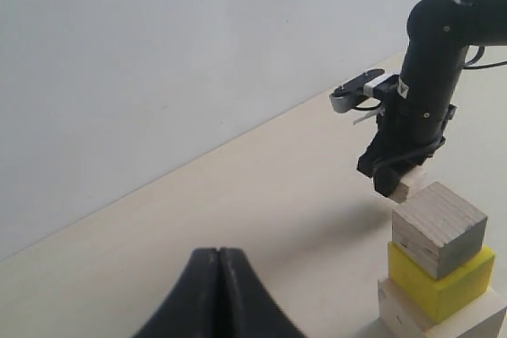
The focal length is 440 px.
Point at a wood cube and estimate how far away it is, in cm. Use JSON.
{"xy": [438, 227], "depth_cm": 34.7}
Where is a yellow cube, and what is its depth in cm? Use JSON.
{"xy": [440, 297], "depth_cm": 37.1}
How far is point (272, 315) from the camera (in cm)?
8.3
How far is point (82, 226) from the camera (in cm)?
73.2
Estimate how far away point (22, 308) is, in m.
0.644
